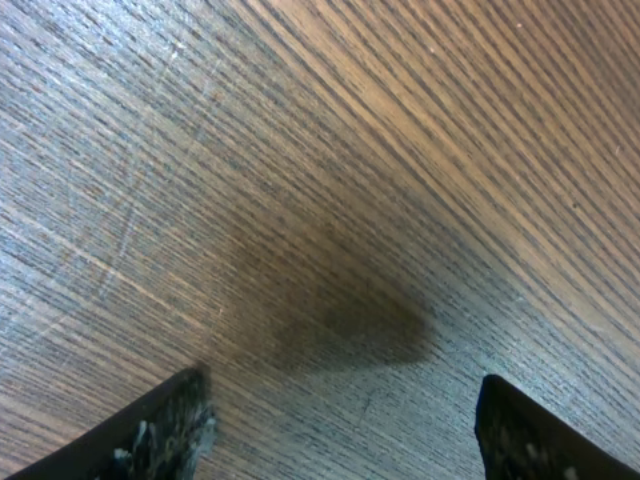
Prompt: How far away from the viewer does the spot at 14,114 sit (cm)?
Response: 8.3 cm

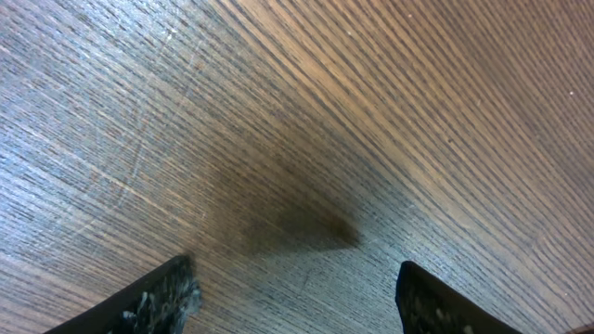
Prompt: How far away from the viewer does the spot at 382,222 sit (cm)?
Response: 10.9 cm

